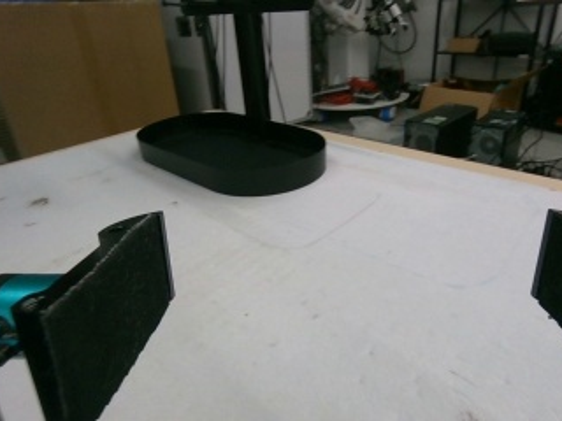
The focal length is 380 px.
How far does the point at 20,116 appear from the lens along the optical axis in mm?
1704

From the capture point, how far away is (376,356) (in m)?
0.207

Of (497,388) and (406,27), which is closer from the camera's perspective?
(497,388)

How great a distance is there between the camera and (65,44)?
5.592 ft

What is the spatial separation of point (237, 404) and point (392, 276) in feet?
0.441

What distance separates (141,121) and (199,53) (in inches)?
21.05

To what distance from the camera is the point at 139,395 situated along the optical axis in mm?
203

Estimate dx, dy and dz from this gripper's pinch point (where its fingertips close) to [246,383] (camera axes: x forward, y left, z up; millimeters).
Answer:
(91, 35, -85)

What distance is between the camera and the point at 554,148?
2074 mm

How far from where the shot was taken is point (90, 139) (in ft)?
6.236

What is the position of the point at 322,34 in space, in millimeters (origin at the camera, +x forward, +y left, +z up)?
(2924, -324, 1364)

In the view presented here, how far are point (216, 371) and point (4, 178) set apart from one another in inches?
18.05

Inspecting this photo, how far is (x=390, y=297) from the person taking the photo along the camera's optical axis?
247mm

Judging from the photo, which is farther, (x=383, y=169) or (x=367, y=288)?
(x=383, y=169)

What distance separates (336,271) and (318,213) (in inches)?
3.51

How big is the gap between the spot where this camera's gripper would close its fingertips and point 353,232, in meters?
0.216

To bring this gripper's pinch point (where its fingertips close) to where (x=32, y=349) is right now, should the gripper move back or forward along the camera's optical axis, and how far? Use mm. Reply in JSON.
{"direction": "back", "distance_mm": 55}

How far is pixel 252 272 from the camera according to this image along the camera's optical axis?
28.5 cm

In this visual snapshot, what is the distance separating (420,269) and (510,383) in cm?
9.8

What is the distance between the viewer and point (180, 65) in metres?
2.369

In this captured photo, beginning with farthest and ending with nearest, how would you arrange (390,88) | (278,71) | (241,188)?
(390,88), (278,71), (241,188)

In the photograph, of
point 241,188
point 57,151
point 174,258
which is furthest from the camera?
point 57,151

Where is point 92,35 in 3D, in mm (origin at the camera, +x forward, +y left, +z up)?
(1764, 838, 781)

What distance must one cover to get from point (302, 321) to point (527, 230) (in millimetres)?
206

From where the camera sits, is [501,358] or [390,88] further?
[390,88]

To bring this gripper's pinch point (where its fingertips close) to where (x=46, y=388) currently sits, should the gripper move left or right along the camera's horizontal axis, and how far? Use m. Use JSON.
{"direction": "left", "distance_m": 0.052}

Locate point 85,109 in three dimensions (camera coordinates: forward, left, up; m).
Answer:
(1.840, 0.904, 0.470)
